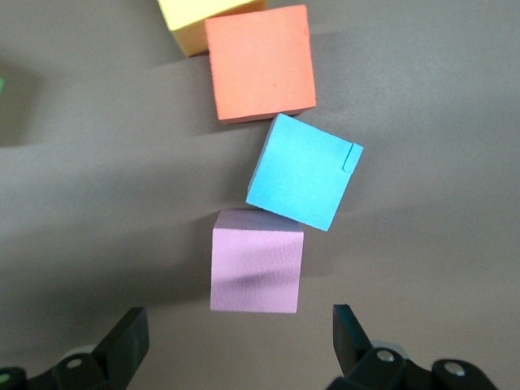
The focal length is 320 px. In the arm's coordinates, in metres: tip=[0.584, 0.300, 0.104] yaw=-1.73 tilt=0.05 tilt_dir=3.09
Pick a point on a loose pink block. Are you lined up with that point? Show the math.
Loose pink block: at (257, 271)
Spot straight below the gripper: (244, 273)
Offset right in the picture: about 0.009 m
Offset up in the picture: about 0.000 m
Picture right, in the arm's axes = (cos(yaw), sin(yaw)) = (cos(-1.73), sin(-1.73)) = (-0.159, -0.987)
Picture up, in the arm's axes = (-sin(yaw), cos(yaw)) = (0.987, -0.159)
Move = offset right * picture right + offset up * picture up = 0.009 * (-0.159, -0.987) + 0.000 * (0.987, -0.159) = (-0.001, -0.009) m
Goal = tip + move = (0.584, 0.300) + (-0.001, -0.009) = (0.583, 0.291) m
Length of the move = sqrt((-0.001)^2 + (-0.009)^2) = 0.009 m
Lined up (within 0.02 m)? 0.009 < 0.02, so yes
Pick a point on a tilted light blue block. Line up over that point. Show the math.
Tilted light blue block: at (304, 172)
Spot straight below the gripper: (244, 273)
Offset right in the picture: about 0.041 m
Offset up in the picture: about 0.066 m
Picture right, in the arm's axes = (cos(yaw), sin(yaw)) = (cos(-1.73), sin(-1.73)) = (-0.159, -0.987)
Picture up, in the arm's axes = (-sin(yaw), cos(yaw)) = (0.987, -0.159)
Move = offset right * picture right + offset up * picture up = 0.041 * (-0.159, -0.987) + 0.066 * (0.987, -0.159) = (0.059, -0.051) m
Goal = tip + move = (0.584, 0.300) + (0.059, -0.051) = (0.643, 0.249) m
Length of the move = sqrt(0.059^2 + (-0.051)^2) = 0.078 m
Already lined up (within 0.02 m)? 0.078 >= 0.02, so no
